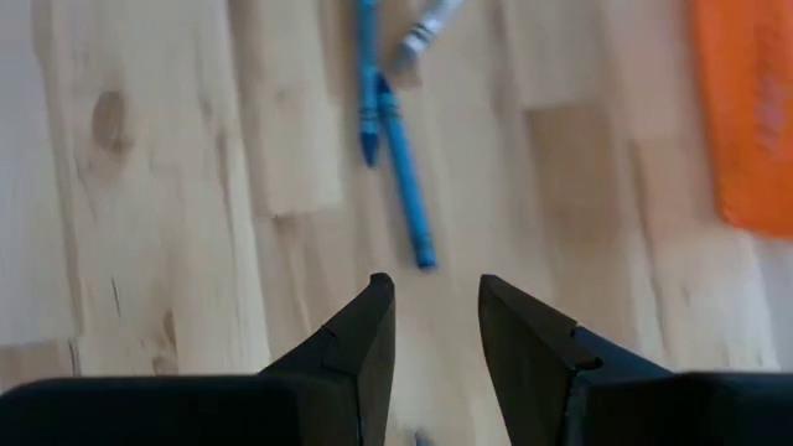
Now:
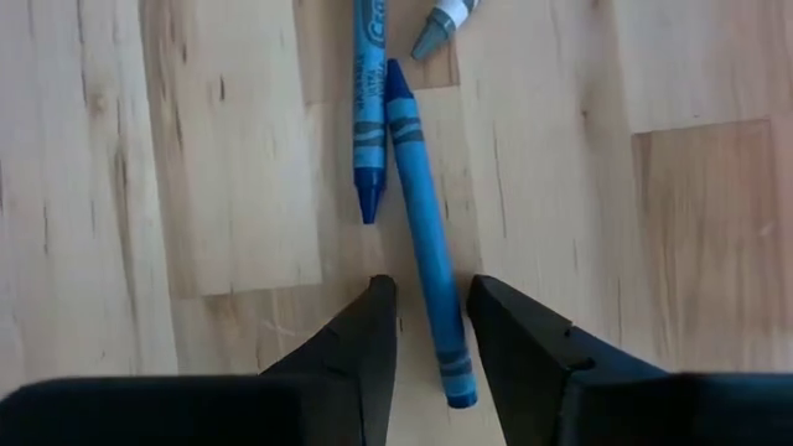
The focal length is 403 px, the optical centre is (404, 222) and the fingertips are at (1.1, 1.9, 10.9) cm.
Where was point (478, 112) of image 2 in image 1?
[432, 101]
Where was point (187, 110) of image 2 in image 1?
[262, 109]
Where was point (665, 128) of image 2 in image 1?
[543, 106]
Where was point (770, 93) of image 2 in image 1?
[599, 85]
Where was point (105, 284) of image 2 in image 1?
[214, 222]
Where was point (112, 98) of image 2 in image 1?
[215, 104]
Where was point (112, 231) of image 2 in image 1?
[216, 181]
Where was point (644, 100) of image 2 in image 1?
[530, 87]
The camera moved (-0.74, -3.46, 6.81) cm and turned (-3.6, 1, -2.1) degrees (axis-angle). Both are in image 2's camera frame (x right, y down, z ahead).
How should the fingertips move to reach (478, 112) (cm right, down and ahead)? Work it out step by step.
In image 1: (432, 101)
Lens distortion: small
Corrected for the turn = (432, 101) rotated by (3.6, -1, 2.1) degrees = (430, 74)
Disparity in x = 430 - 478 = -48 px
Pixels from centre = 430 - 404 = 26 px
Depth = (focal length * move right - pixels from centre * move ahead) / disparity = (403 * (-0.74) - 26 * 6.81) / (-48) = (-298.22 - 177.06) / (-48) = -475.28 / (-48) = 9.9 cm
Right of the camera = (x - centre x) * depth / focal length = (478 - 404) * 9.9 / 403 = 1.8 cm
Down from the camera = (y - centre y) * depth / focal length = (112 - 222) * 9.9 / 403 = -2.7 cm
Offset = (right, down, depth) - fingertips = (1.8, -2.7, 9.9) - (1.1, 1.9, 10.9) = (0.7, -4.6, -1.0) cm
Between the fingers? no
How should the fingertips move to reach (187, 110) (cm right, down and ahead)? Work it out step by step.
In image 1: (262, 109)
Lens distortion: small
Corrected for the turn = (262, 109) rotated by (3.6, -1, 2.1) degrees = (256, 75)
Disparity in x = 256 - 187 = 69 px
Pixels from centre = 256 - 404 = -148 px
Depth = (focal length * move right - pixels from centre * move ahead) / disparity = (403 * (-0.74) - (-148) * 6.81) / 69 = (-298.22 - (-1007.88)) / 69 = 709.66 / 69 = 10.3 cm
Right of the camera = (x - centre x) * depth / focal length = (187 - 404) * 10.3 / 403 = -5.5 cm
Down from the camera = (y - centre y) * depth / focal length = (110 - 222) * 10.3 / 403 = -2.9 cm
Offset = (right, down, depth) - fingertips = (-5.5, -2.9, 10.3) - (1.1, 1.9, 10.9) = (-6.6, -4.8, -0.6) cm
Between the fingers? no
